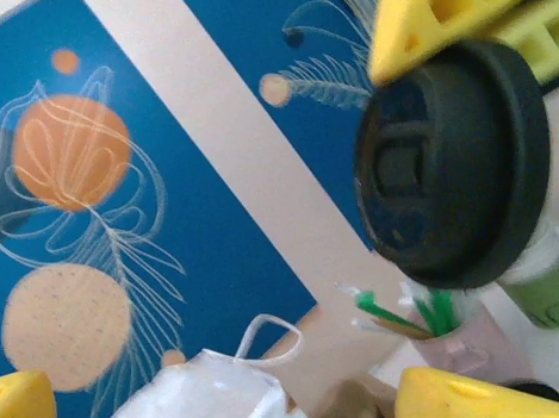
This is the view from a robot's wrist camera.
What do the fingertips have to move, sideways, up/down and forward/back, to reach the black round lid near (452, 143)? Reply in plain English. To get to the black round lid near (452, 143): 2.6 inches right, 1.3 inches up and 2.4 inches forward.
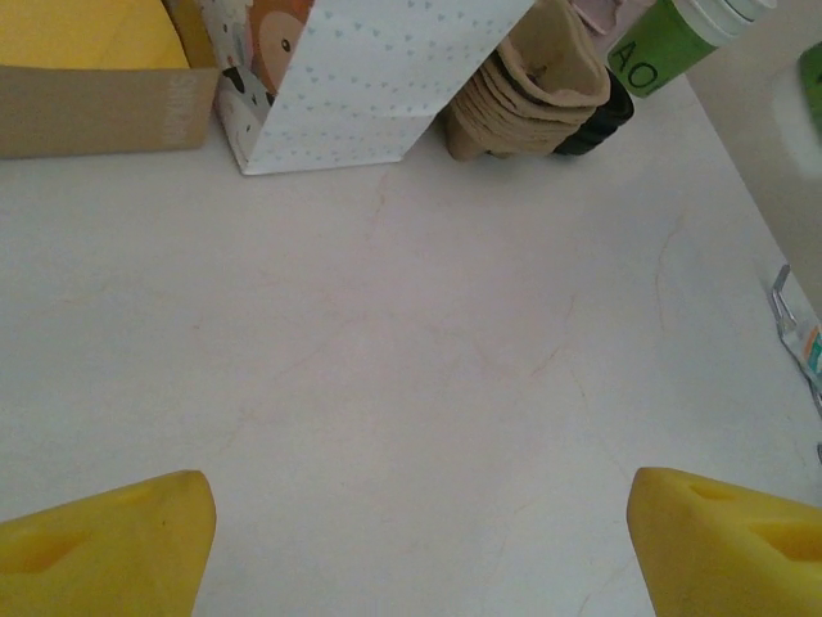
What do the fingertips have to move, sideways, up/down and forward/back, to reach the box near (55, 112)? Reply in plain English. To get to the box near (55, 112): 5.9 inches left, 2.2 inches up and 6.0 inches forward.
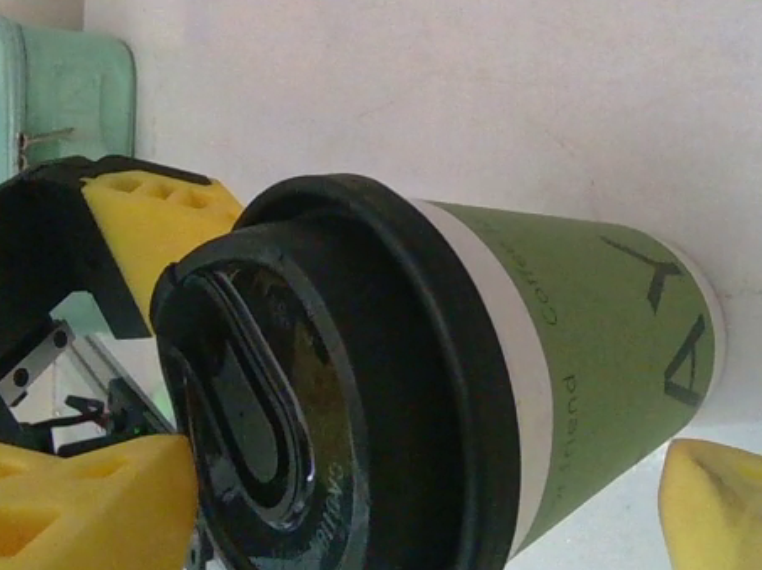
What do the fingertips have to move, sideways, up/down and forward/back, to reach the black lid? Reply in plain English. To get to the black lid: 0.5 inches left, 0.5 inches up and 0.4 inches forward.
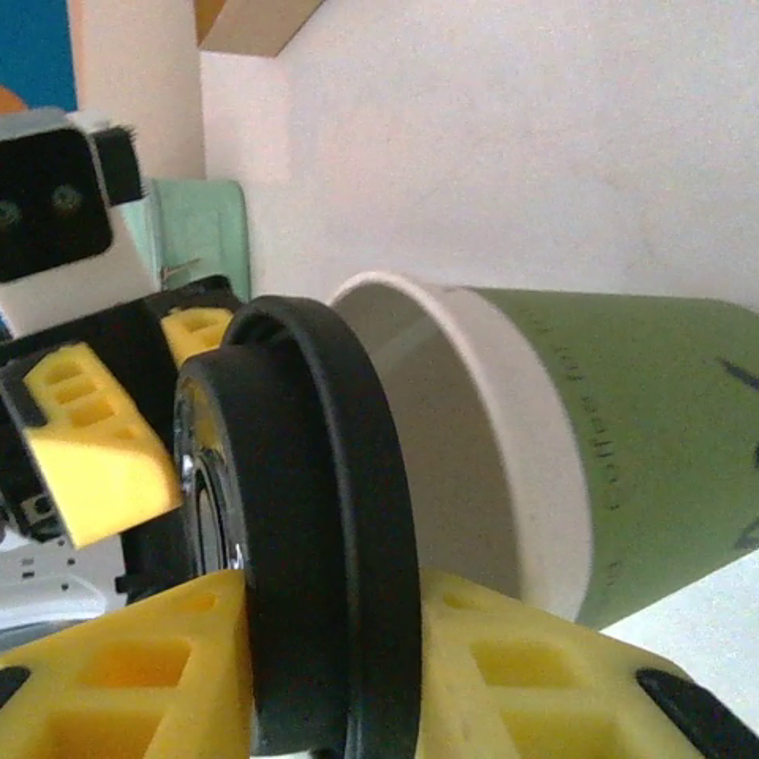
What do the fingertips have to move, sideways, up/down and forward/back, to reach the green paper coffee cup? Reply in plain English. To get to the green paper coffee cup: 1.8 inches right, 0.6 inches up and 0.8 inches forward.
